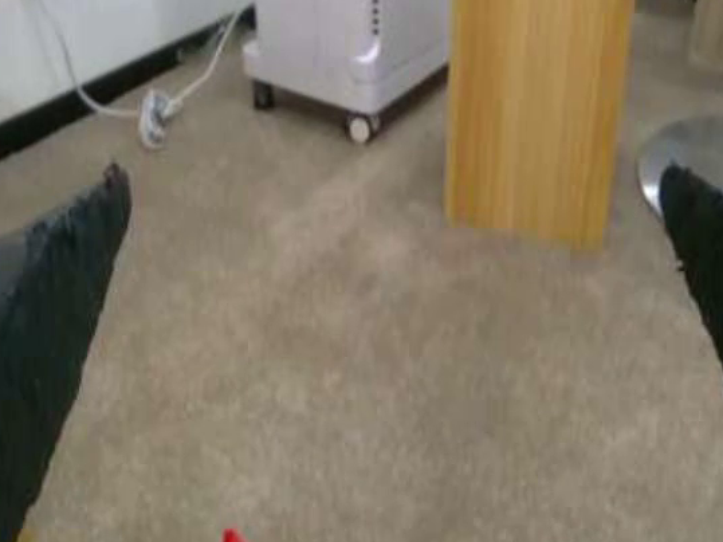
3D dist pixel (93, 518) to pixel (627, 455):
0.553 metres
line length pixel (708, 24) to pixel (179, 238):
1.290 metres
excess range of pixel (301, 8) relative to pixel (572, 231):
0.264 metres
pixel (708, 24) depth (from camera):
1.536 metres
